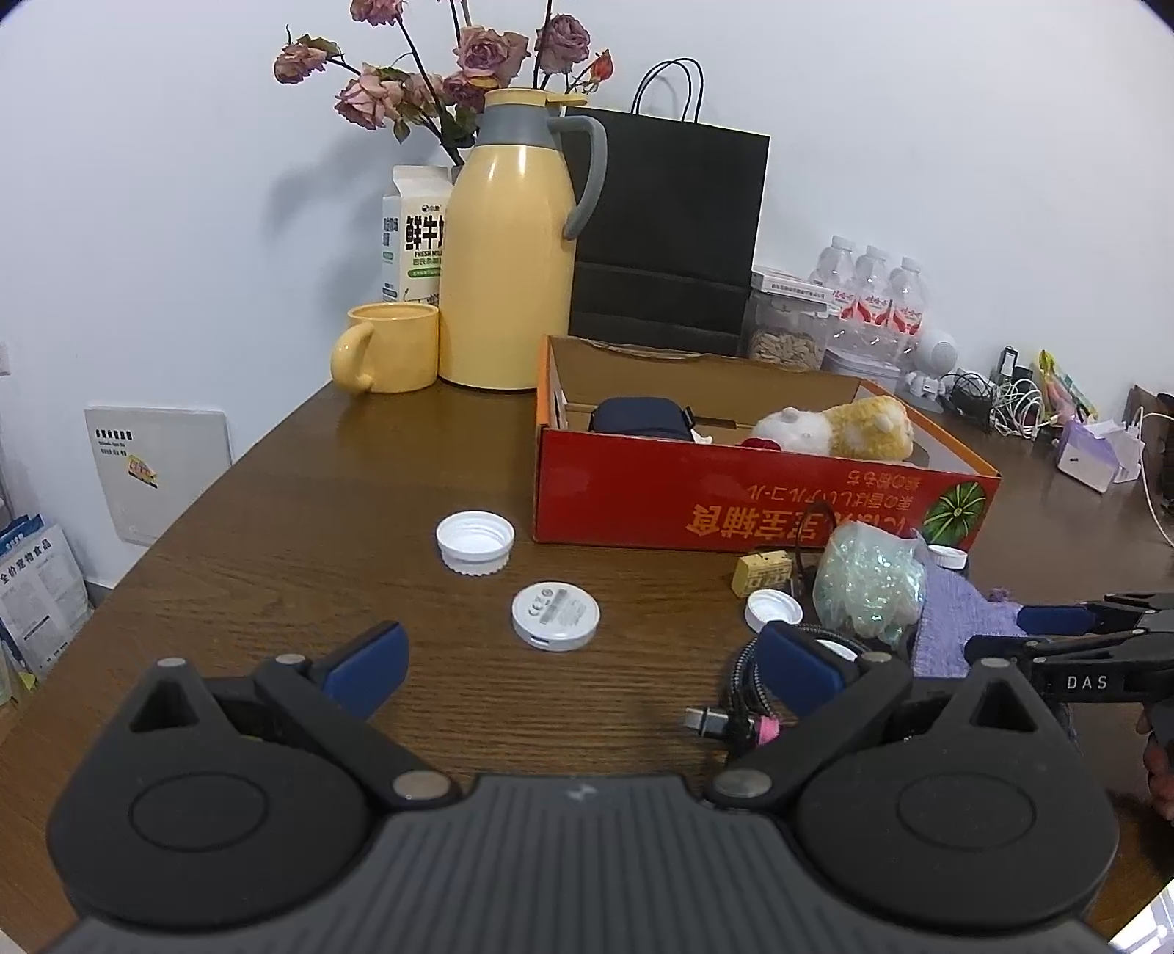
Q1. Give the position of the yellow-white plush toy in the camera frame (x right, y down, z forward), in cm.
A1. 21.8, -4.7, 37.7

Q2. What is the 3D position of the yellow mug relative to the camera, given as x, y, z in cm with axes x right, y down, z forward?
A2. -18.8, -13.6, 49.2

